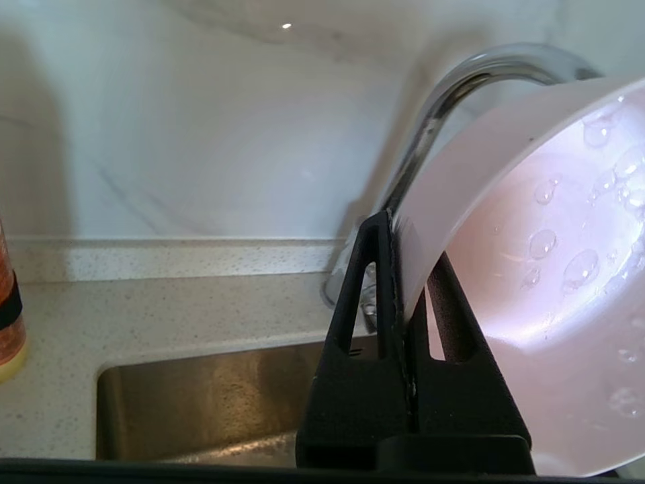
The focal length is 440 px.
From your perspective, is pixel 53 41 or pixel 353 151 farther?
pixel 353 151

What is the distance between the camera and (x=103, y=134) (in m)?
0.370

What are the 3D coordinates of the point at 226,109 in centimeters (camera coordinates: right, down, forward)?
(-8.3, -11.6, 38.9)

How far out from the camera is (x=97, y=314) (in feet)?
1.405

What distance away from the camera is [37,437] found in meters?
0.333

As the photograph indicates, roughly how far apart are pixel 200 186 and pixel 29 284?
7.43 inches

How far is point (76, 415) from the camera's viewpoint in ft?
1.155

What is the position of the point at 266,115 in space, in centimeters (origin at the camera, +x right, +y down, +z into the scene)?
(-5.0, -11.6, 40.5)

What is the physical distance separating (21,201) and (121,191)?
78 mm

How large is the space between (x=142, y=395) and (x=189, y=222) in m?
0.172

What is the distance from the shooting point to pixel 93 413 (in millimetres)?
358

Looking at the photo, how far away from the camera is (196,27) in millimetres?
336

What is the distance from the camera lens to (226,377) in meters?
0.434

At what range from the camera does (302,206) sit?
0.495m

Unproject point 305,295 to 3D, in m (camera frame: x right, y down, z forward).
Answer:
(-0.019, 0.064, 0.528)

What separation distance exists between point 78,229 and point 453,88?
36.2 cm

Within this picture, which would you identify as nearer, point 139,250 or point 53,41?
point 53,41

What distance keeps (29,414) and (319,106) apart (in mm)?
350

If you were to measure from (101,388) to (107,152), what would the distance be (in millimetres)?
201

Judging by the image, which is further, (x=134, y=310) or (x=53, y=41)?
(x=134, y=310)

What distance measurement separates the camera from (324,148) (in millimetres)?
452
